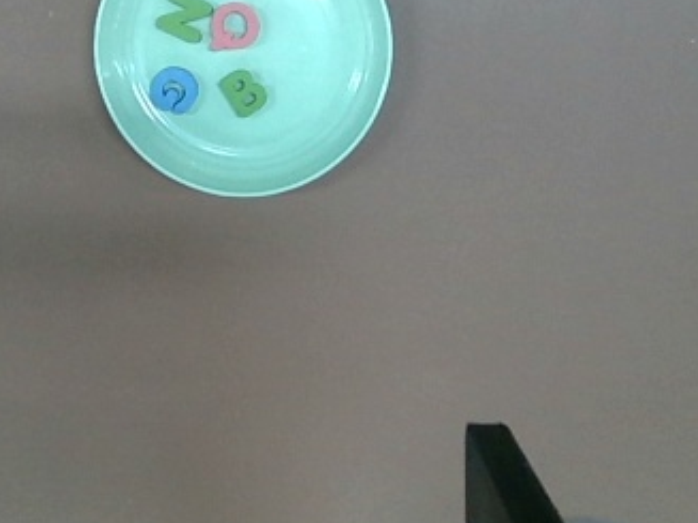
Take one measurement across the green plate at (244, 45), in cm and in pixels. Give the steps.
Actual size ≈ 19.6 cm
Opposite edges: (94, 46), (391, 46)
Size in pixels = 391 − 94 = 297 px
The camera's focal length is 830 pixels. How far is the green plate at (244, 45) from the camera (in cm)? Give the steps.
Distance from the camera = focal length × actual size / size in pixels = 830 × 19.6 / 297 = 54.8 cm
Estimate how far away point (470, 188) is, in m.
0.582
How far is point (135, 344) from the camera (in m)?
0.608
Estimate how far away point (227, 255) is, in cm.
59.5
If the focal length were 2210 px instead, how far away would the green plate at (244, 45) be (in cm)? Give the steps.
Distance from the camera = focal length × actual size / size in pixels = 2210 × 19.6 / 297 = 145.8 cm
